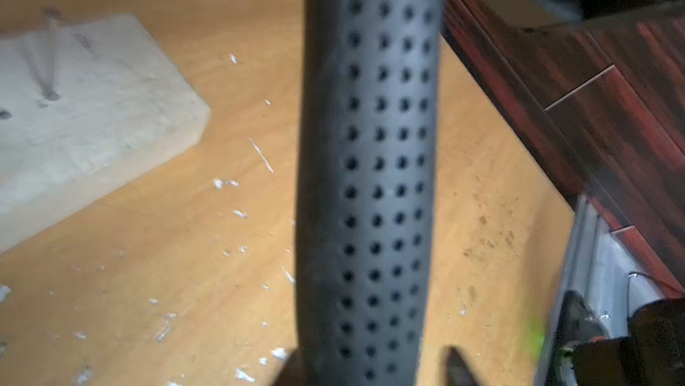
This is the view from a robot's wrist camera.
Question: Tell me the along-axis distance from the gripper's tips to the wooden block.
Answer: 0.083m

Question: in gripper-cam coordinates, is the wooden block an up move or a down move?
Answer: Up

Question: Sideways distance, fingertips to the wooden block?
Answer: Left 0.159m

